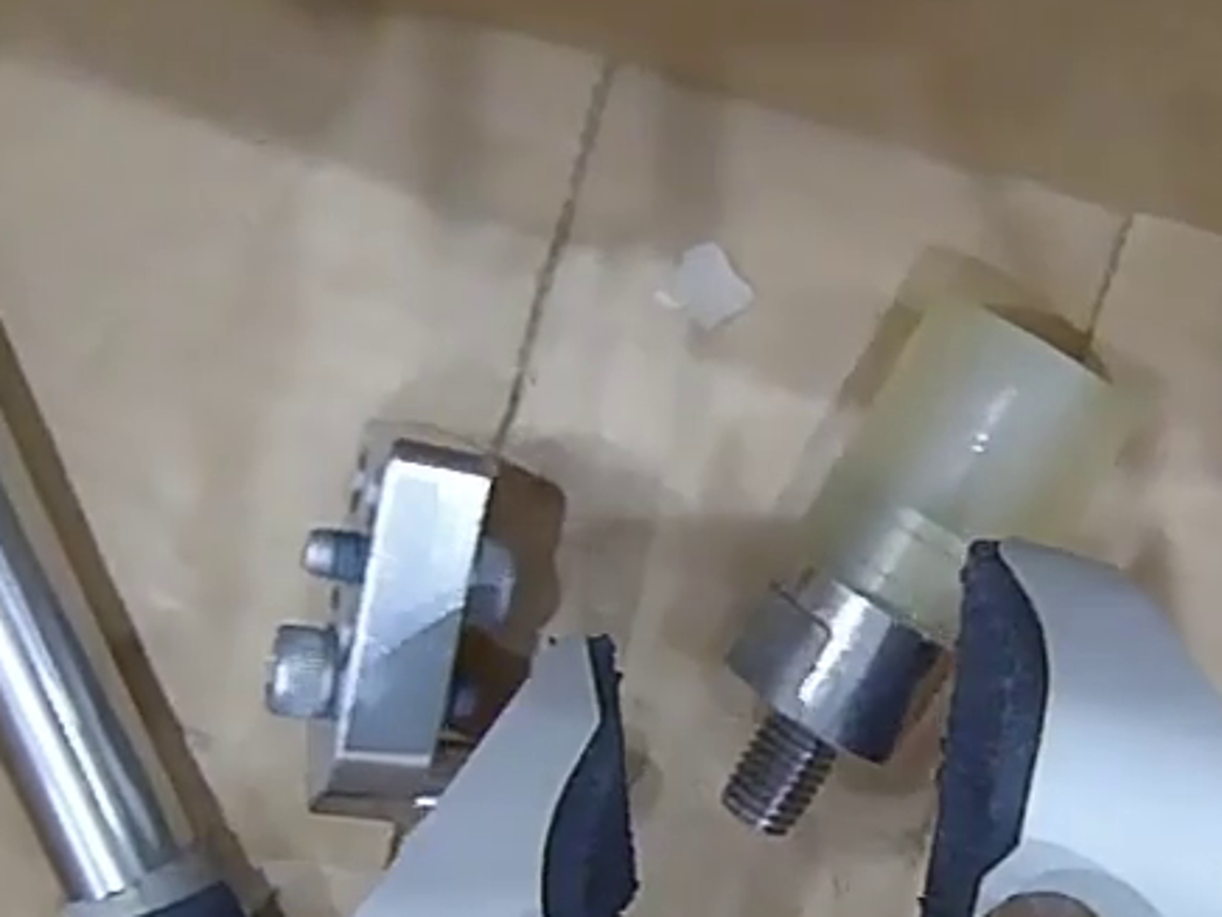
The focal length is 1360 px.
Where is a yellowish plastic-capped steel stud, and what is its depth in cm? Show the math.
Location: (940, 466)
Opposite edges: (762, 828), (1049, 327)
Apparent size = √((1049 - 762)² + (828 - 327)²) = 577 px
Actual size ≈ 6.2 cm
Distance = focal length × actual size / apparent size = 1360 × 6.2 / 577 = 14.6 cm
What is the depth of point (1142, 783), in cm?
9.2
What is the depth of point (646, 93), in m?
0.147
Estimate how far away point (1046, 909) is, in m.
0.085
